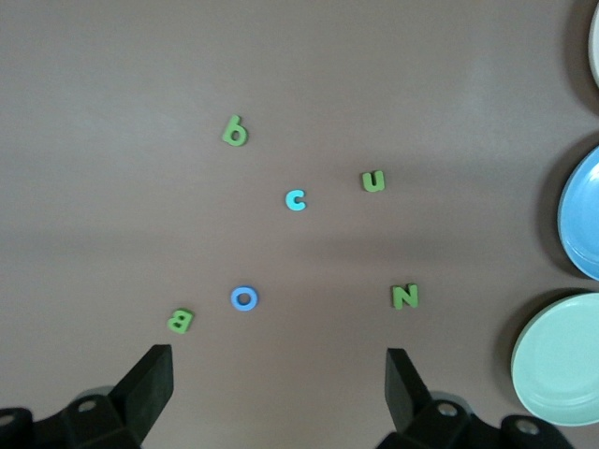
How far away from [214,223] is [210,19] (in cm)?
23.0

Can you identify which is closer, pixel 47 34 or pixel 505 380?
pixel 47 34

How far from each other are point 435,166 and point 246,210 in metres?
0.237

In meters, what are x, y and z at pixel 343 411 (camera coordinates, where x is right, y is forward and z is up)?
(0.059, 0.514, -0.260)

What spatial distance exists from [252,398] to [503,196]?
42.8cm

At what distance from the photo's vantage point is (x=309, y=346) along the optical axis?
489mm

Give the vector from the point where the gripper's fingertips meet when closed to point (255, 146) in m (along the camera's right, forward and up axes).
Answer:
(-0.046, 0.264, 0.159)

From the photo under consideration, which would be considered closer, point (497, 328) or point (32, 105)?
point (32, 105)

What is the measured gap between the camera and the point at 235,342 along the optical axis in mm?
484

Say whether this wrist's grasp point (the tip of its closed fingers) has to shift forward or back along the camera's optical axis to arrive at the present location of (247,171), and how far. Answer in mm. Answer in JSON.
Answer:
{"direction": "forward", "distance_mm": 270}

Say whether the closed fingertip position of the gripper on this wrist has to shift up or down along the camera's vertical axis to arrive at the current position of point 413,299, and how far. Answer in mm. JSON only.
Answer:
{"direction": "down", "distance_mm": 31}

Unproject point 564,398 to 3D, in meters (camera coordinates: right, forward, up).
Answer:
(0.375, 0.514, -0.243)

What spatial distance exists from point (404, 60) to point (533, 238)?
0.279m

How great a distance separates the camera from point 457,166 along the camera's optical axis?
1.453ft

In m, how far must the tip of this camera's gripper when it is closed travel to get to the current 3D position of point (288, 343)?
0.336

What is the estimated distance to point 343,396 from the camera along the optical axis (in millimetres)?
508

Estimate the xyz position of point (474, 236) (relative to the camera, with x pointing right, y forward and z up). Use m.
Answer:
(0.220, 0.464, -0.010)

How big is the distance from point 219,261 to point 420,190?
0.873 ft

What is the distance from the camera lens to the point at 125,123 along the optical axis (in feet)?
1.368

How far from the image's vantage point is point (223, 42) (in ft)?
1.320

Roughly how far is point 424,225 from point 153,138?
345 mm

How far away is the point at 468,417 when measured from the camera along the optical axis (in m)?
0.102

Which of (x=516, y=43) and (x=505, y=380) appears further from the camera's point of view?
(x=505, y=380)

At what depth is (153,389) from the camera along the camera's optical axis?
0.132m

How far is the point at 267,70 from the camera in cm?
41.1
